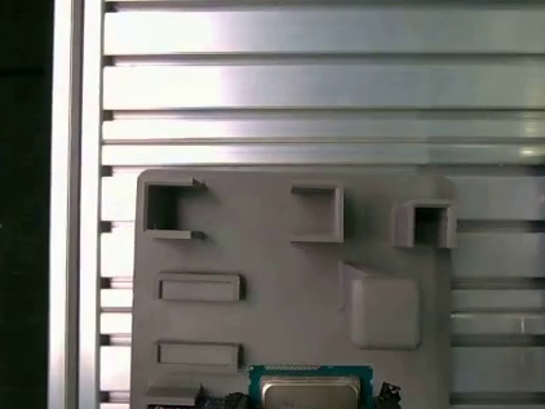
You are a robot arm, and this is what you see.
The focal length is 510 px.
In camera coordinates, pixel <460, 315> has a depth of 0.354 metres.
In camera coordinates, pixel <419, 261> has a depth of 0.350 metres.
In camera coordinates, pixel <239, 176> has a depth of 0.358 metres.
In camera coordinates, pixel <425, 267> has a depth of 0.350 metres.
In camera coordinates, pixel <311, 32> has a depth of 0.370 metres.
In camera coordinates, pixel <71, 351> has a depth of 0.361 metres.
